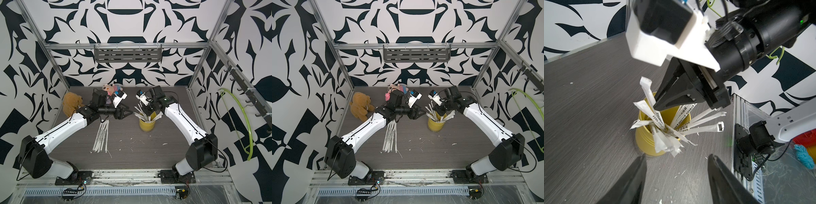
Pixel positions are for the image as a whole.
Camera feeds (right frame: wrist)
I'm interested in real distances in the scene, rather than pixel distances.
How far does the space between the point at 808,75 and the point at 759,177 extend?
18.55 inches

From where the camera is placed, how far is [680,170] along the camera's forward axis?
34.6 cm

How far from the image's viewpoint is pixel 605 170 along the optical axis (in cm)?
27.4

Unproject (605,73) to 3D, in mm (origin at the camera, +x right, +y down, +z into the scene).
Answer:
(-287, -102, 422)

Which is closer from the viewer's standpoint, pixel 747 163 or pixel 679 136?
pixel 679 136

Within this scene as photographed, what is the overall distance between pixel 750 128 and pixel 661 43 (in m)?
0.46

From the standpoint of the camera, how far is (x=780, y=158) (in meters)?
0.55

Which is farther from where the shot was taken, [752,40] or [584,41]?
[584,41]

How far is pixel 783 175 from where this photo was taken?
1.631 ft

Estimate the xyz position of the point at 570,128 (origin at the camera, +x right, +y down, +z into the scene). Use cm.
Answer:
(-28.6, 6.5, 28.7)

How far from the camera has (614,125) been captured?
1.100 feet

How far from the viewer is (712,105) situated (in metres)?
0.16

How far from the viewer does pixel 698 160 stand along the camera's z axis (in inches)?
15.23

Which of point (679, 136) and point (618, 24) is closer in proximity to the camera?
point (679, 136)

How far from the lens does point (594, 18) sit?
442mm

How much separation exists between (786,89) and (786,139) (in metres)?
0.38
